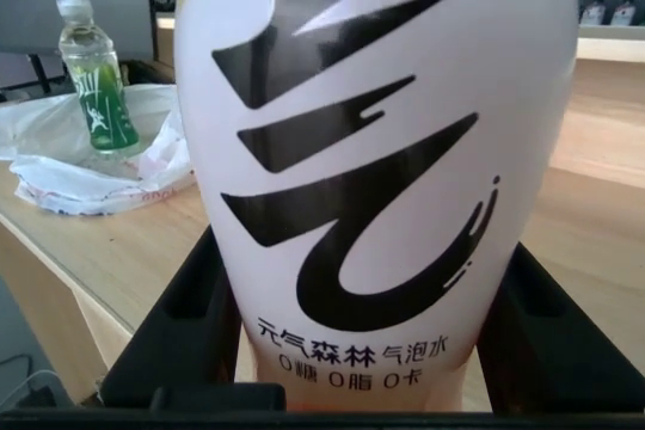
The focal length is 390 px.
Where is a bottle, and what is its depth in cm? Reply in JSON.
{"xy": [374, 155], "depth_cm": 5.5}
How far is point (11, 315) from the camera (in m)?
1.567
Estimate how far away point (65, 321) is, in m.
1.176
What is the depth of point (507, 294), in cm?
8.5
